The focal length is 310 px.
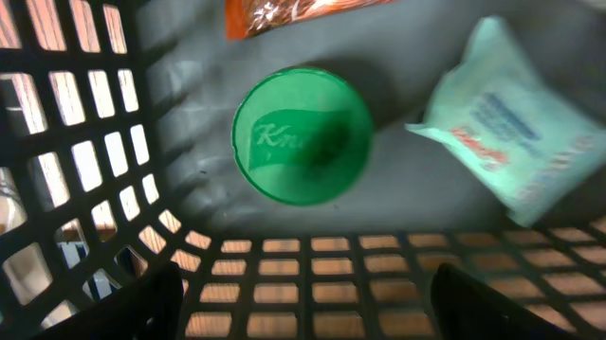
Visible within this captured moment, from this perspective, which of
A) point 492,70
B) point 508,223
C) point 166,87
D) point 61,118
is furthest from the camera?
point 508,223

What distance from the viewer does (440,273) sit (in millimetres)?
92

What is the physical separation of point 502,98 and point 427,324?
146 mm

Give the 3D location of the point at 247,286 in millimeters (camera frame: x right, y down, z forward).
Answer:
(-34, 71, 187)

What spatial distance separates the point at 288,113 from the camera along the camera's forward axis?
14.4 cm

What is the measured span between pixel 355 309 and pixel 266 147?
0.106 m

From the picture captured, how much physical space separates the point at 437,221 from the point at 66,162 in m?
0.245

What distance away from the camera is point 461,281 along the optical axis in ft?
0.261

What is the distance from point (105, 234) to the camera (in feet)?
0.558

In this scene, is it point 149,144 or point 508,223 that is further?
point 508,223

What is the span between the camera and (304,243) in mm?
234

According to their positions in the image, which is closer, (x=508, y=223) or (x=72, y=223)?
(x=72, y=223)

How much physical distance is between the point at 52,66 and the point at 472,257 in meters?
0.268

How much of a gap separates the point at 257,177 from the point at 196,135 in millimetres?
101

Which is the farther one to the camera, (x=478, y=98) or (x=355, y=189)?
(x=355, y=189)

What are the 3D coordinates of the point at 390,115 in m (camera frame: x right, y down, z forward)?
(0.063, -0.040, 0.222)

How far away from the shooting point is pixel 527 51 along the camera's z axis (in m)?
0.204

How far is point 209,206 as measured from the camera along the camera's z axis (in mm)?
249

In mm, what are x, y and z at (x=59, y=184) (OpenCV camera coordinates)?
(-117, 7, 147)

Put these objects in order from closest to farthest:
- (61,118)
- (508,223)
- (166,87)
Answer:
(61,118), (166,87), (508,223)

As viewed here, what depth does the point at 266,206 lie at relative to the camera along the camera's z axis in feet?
0.815

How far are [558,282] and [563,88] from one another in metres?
0.131

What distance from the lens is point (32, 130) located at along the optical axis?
0.136 m
